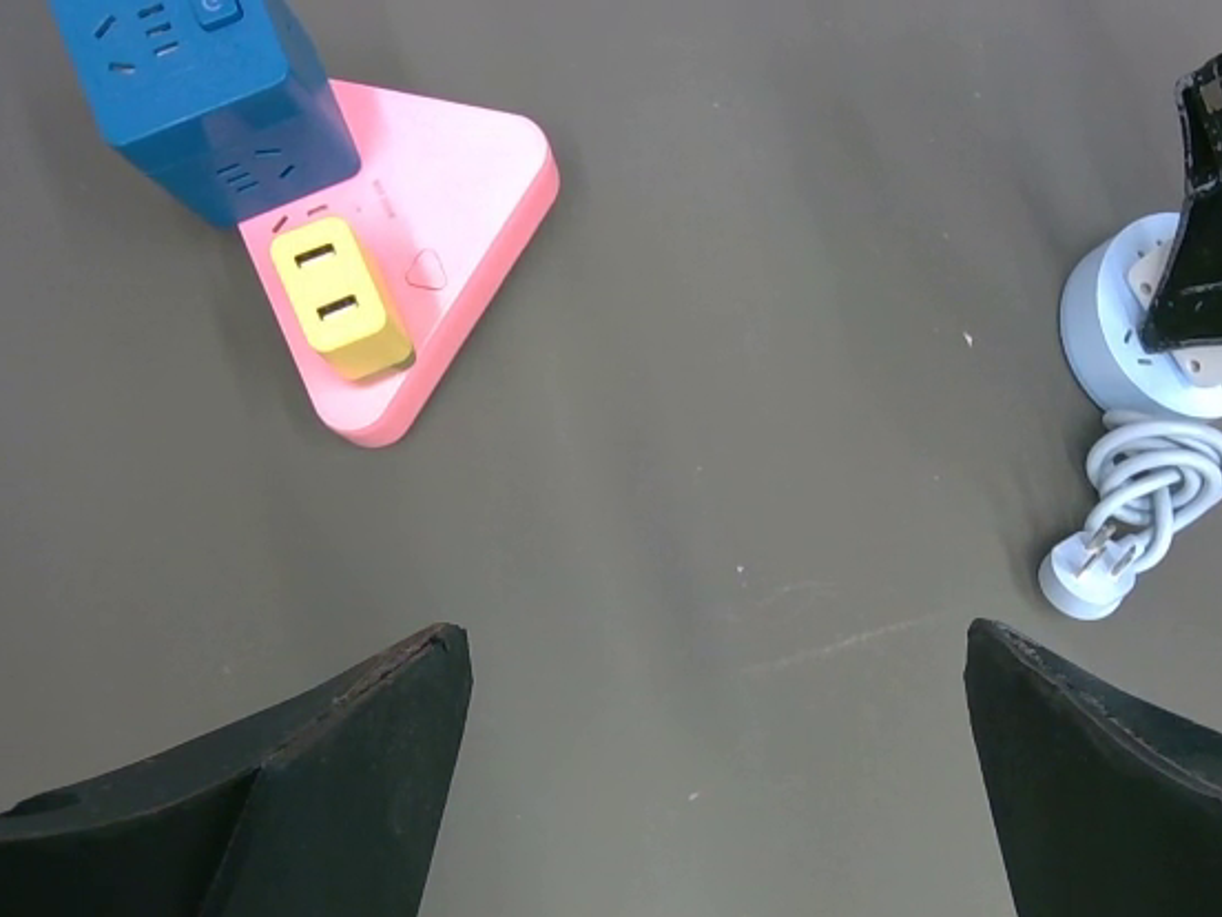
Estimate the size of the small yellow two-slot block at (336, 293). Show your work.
Actual size ~ 5.0 cm
Opposite edges: (303, 226), (376, 373)
Size in pixels = sqrt((376 - 303)**2 + (373 - 226)**2) = 164 px
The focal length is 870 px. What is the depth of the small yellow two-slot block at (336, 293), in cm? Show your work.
Distance from the camera = focal length * actual size / size in pixels = 870 * 5.0 / 164 = 26.5 cm
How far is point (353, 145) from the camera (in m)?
0.308
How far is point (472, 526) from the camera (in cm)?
34.0
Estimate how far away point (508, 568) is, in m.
0.341
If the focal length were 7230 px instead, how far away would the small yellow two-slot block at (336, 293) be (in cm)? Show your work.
Distance from the camera = focal length * actual size / size in pixels = 7230 * 5.0 / 164 = 220.4 cm
